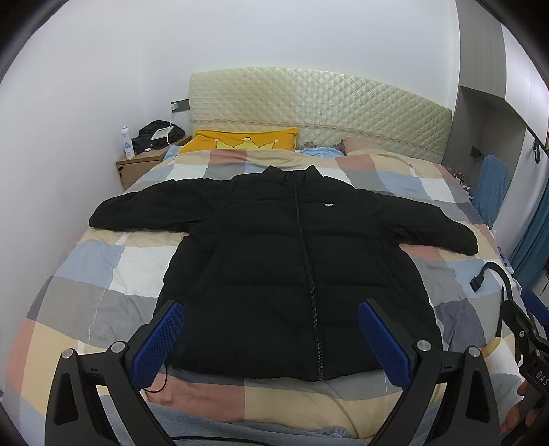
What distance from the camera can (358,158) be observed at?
94.0cm

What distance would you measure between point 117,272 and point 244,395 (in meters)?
0.425

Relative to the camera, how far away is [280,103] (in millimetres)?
1050

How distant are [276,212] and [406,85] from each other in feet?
4.151

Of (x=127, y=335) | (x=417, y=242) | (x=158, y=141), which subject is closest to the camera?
(x=127, y=335)

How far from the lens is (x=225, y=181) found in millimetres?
692

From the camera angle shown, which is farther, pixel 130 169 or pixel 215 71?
pixel 130 169

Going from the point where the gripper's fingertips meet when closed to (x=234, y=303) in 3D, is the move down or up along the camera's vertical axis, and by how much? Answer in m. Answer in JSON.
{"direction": "down", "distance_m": 0.073}

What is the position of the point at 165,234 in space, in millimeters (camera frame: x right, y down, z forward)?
(-305, -12, 552)

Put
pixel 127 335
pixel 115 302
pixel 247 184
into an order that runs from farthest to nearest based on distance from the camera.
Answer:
pixel 247 184, pixel 115 302, pixel 127 335

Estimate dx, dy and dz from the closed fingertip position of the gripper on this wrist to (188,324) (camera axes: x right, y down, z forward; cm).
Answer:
(-13.1, 9.9, 16.4)

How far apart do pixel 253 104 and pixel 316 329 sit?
4.011 feet

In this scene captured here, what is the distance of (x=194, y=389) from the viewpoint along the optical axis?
26.2 cm

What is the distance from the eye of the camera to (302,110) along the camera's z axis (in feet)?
3.485

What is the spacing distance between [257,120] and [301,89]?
1.060 ft

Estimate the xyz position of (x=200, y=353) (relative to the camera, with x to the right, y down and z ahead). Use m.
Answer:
(-0.104, 0.168, 0.265)

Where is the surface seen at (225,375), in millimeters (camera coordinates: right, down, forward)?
(-76, 224, 289)

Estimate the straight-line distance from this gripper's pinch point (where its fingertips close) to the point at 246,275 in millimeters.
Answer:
273

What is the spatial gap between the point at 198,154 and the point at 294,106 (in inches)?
24.26

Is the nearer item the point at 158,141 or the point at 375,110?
the point at 375,110

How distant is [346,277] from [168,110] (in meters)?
1.597

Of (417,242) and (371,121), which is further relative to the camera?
(371,121)

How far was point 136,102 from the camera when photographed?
3.503 ft

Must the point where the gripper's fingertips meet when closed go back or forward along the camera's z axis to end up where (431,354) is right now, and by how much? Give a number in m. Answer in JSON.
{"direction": "back", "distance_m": 0.075}

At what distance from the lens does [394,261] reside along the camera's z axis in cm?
44.9

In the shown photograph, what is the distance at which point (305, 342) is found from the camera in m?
0.291

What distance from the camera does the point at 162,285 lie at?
421 millimetres
